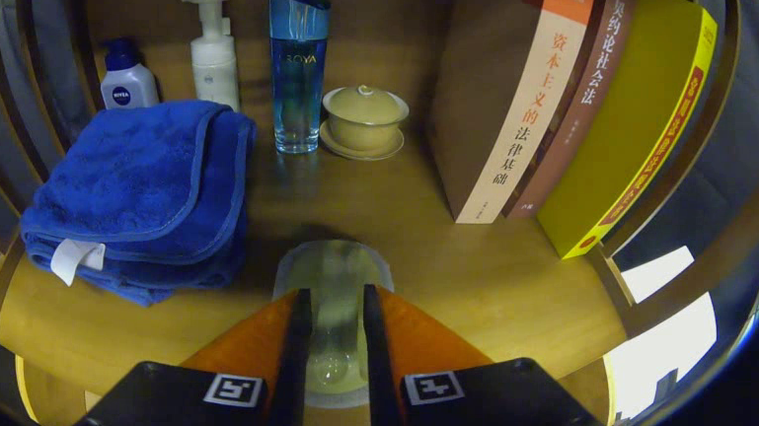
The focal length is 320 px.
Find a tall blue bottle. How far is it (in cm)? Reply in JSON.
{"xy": [296, 9], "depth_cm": 22.8}
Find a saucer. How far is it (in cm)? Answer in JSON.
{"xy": [336, 147], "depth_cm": 32.8}
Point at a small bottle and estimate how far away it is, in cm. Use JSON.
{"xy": [129, 86], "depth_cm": 27.9}
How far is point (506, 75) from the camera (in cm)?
19.6
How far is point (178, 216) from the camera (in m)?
0.179
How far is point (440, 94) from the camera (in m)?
0.336
